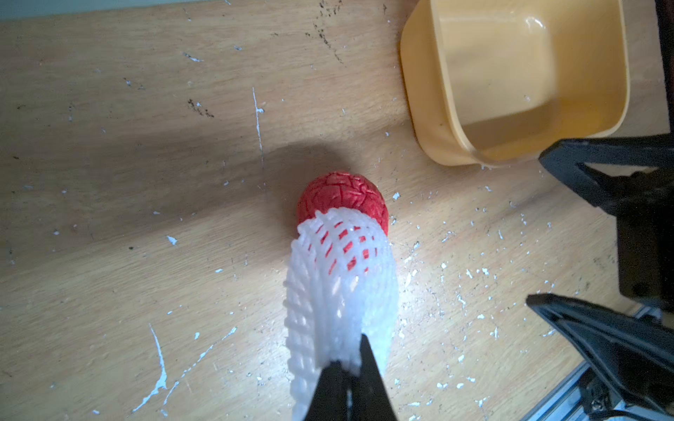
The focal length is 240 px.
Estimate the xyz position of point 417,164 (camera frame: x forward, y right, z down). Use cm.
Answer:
(24.5, 7.5, -4.7)

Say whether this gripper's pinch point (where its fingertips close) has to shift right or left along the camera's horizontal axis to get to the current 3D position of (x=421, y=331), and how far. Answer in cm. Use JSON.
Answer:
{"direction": "right", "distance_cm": 8.1}

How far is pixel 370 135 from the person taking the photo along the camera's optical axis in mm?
227

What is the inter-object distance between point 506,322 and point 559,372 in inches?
5.47

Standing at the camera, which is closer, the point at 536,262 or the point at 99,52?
the point at 99,52

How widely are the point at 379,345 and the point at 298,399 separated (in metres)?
0.05

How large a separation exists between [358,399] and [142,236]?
0.18m

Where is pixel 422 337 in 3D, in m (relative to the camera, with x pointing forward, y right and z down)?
(0.254, 0.083, 0.125)

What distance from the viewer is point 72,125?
154 millimetres

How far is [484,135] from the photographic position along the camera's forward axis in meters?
0.27

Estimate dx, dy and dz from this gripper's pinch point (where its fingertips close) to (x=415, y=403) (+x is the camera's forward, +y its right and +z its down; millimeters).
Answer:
(159, 75, 141)

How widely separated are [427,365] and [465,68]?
0.31 meters

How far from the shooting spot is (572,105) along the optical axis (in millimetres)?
286

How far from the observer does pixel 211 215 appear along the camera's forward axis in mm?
183

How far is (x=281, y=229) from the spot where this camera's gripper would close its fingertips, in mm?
125

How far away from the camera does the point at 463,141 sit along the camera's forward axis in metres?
0.18

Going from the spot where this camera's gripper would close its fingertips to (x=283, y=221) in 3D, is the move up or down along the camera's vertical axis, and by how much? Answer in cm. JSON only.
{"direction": "up", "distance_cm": 4.4}

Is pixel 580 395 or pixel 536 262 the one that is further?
pixel 580 395

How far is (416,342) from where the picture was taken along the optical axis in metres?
0.25

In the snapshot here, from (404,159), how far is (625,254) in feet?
0.55

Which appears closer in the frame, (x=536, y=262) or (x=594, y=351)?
(x=594, y=351)

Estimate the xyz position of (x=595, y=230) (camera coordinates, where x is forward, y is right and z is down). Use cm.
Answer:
(36.0, 38.1, 2.4)

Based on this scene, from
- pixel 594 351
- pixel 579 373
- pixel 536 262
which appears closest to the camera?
pixel 594 351

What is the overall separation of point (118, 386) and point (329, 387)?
0.20 m

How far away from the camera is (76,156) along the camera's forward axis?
15.5 centimetres

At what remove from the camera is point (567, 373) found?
1.126ft

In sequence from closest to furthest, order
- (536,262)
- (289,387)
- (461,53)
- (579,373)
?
(289,387) → (461,53) → (536,262) → (579,373)
